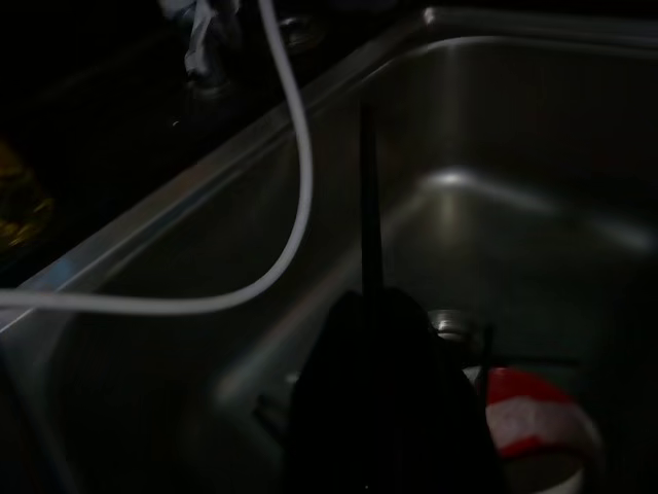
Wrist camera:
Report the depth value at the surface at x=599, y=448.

244 millimeters

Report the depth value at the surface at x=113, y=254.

290 millimeters

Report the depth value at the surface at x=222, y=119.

348 millimeters

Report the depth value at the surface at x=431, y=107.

456 millimeters

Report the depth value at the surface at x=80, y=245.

284 millimeters

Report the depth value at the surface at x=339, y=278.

458 millimeters

